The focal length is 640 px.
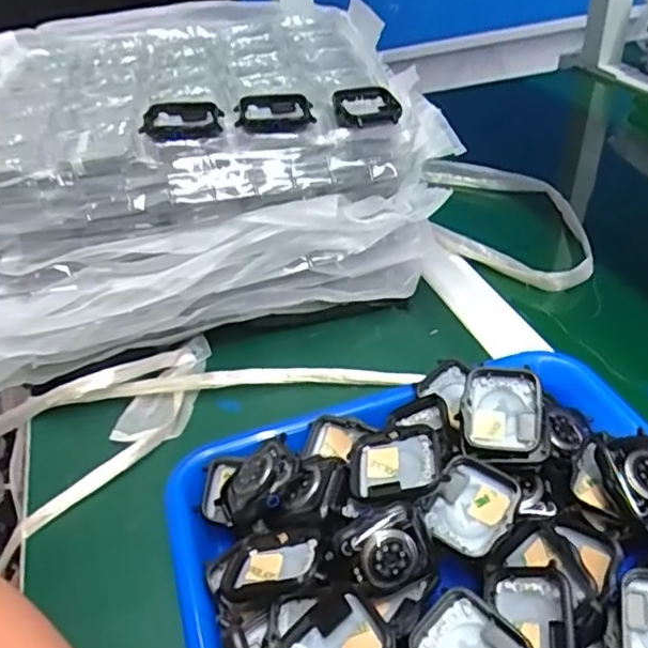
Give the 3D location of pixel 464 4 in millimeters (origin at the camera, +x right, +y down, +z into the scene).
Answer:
(304, -691, 1386)

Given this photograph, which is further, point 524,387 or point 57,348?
point 57,348

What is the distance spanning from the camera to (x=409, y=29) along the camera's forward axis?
133.8cm

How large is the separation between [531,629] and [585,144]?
799 millimetres

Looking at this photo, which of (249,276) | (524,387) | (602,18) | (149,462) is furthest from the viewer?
(602,18)

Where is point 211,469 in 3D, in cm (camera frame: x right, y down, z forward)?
(-6.0, 7.7, 33.8)

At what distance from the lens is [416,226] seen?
445mm

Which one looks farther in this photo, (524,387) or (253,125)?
(253,125)

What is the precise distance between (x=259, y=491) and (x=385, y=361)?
175 millimetres

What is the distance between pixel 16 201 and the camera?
38.9cm

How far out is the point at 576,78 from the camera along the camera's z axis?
88.4cm

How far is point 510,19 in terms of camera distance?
5.011ft

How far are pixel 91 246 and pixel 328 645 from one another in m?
0.277

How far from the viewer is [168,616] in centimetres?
39.2

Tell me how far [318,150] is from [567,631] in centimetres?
28.7

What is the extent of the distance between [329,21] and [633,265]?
498 mm

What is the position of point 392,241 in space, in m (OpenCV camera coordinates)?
(0.047, -0.057, 0.441)

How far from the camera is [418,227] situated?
44.6 centimetres

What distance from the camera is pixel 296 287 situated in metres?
0.447

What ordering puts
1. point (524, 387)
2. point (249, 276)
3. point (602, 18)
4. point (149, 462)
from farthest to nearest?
point (602, 18), point (249, 276), point (149, 462), point (524, 387)

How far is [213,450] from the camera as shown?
347 mm

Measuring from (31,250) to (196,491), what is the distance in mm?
188

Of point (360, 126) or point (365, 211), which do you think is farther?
point (365, 211)
